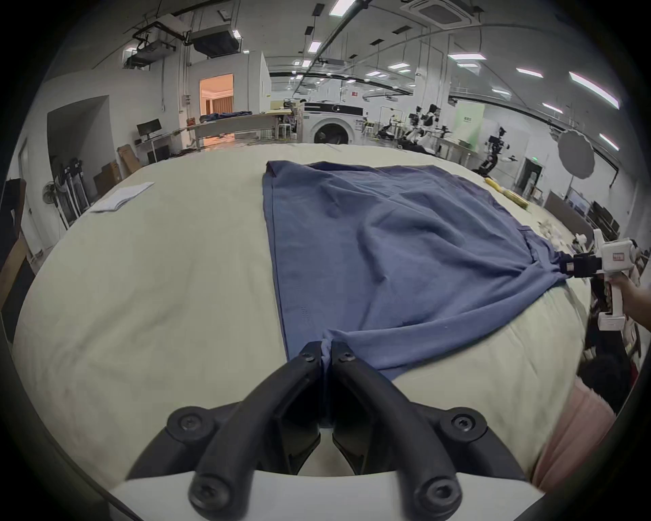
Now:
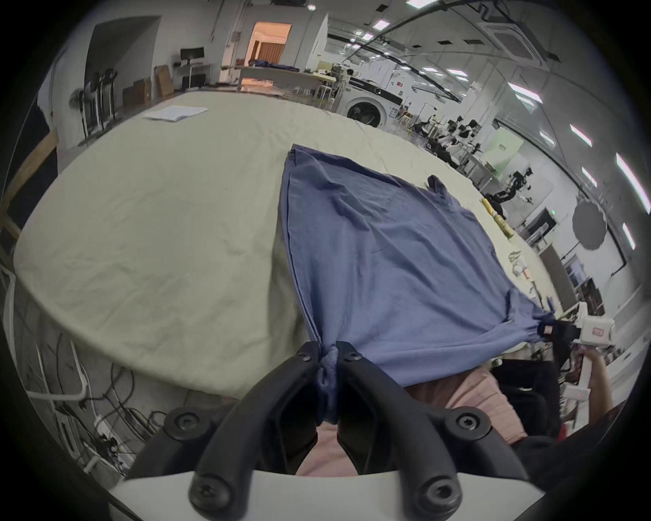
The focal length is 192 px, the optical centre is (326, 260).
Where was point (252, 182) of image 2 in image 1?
[202, 290]
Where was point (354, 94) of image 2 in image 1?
[314, 119]
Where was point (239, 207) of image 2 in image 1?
[188, 357]
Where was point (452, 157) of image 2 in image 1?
[426, 148]
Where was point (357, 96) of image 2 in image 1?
[317, 120]
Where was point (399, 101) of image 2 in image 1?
[360, 111]
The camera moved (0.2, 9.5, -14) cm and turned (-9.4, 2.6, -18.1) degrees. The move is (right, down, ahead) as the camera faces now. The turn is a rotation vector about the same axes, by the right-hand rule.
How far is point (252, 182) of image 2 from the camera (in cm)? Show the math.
In image 1: (202, 290)
Lens distortion: too large to triangulate
Depth by eye: about 28.7 cm
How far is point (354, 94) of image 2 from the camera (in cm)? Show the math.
In image 1: (314, 119)
Lens distortion: too large to triangulate
Depth by eye: about 139.2 cm
